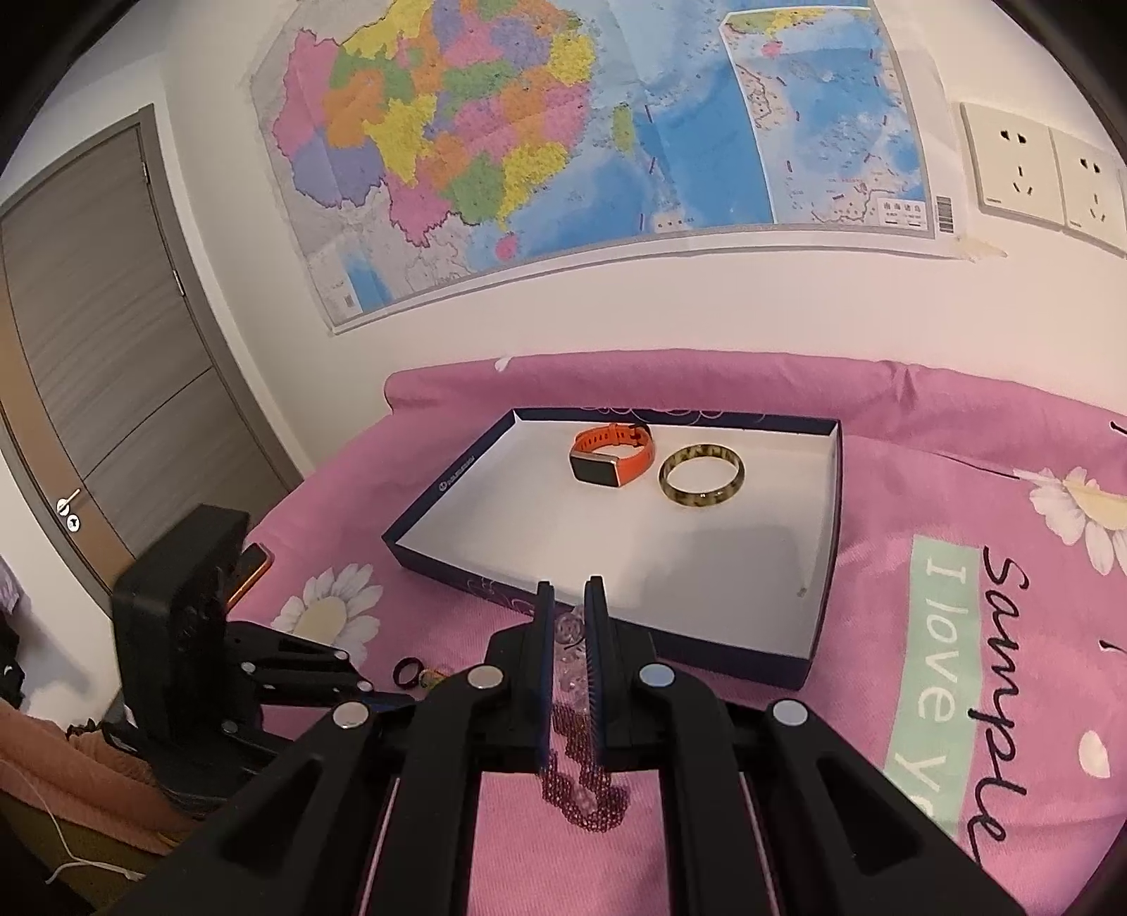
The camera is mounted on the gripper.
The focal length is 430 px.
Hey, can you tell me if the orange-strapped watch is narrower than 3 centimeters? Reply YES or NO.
NO.
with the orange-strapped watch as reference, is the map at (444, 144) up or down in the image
Up.
